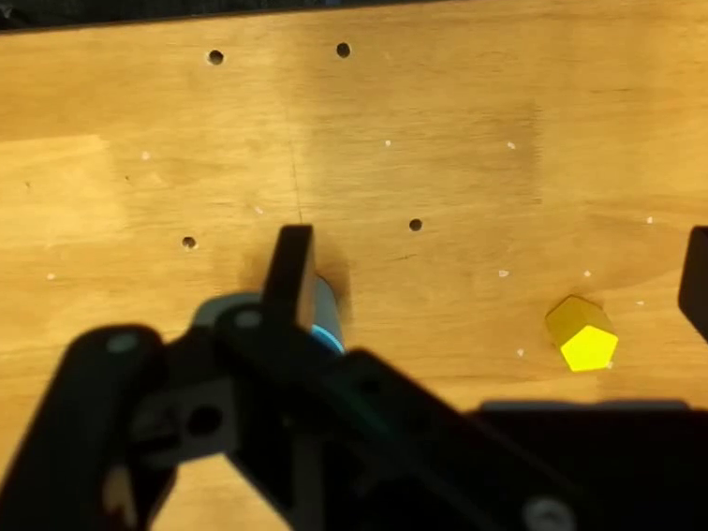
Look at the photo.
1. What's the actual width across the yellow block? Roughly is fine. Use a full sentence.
The breadth of the yellow block is about 0.04m.
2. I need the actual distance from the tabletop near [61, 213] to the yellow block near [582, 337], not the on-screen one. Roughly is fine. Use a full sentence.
The estimated distance from the yellow block to the tabletop is 0.38m.
